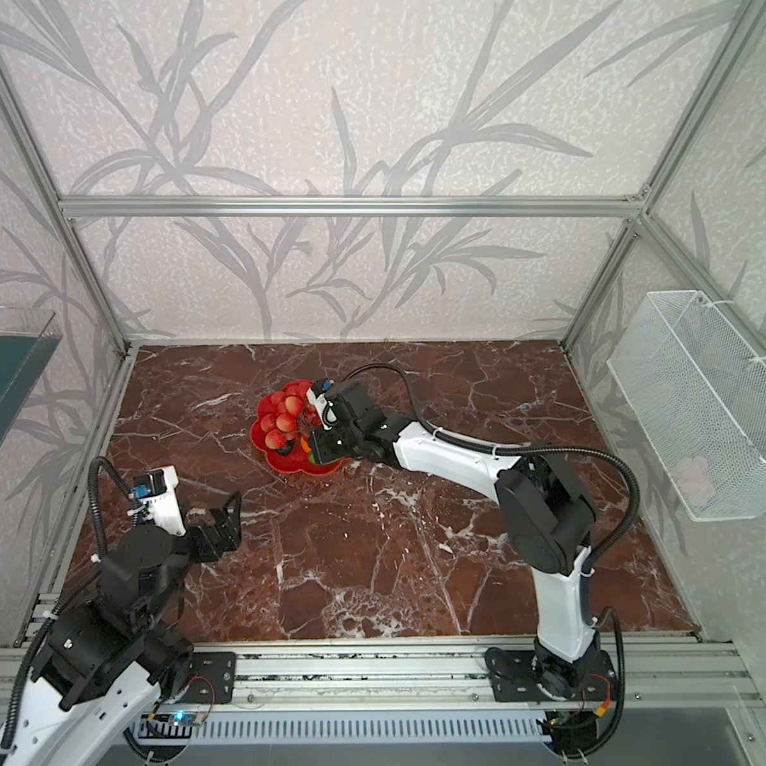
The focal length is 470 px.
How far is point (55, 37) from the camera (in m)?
0.75
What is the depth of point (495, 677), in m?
0.75
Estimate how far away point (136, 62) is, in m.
0.78
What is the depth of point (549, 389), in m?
1.15
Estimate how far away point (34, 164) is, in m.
0.87
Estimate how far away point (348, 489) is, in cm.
97.6
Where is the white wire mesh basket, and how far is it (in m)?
(706, 433), 0.813 m
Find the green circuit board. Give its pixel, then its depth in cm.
(180, 717), 72.0 cm
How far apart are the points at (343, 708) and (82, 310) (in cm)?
97.6
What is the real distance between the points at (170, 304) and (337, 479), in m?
0.61
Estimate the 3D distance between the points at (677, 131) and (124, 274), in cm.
116.3
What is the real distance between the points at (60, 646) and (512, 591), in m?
0.72
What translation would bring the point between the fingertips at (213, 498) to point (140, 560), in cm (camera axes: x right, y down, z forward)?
-2.5, 1.2, -22.2
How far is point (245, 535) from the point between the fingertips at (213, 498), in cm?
23.0
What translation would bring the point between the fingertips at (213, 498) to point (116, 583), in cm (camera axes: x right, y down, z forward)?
-4.9, 3.6, -22.3
